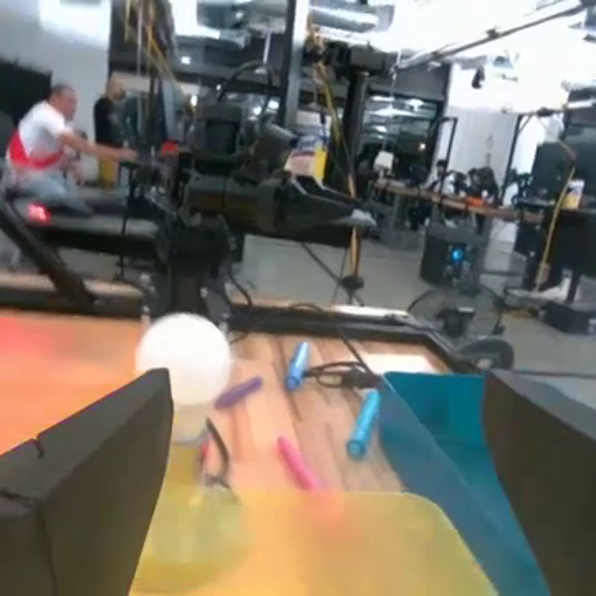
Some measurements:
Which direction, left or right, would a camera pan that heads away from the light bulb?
right
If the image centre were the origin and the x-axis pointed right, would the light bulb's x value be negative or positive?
negative
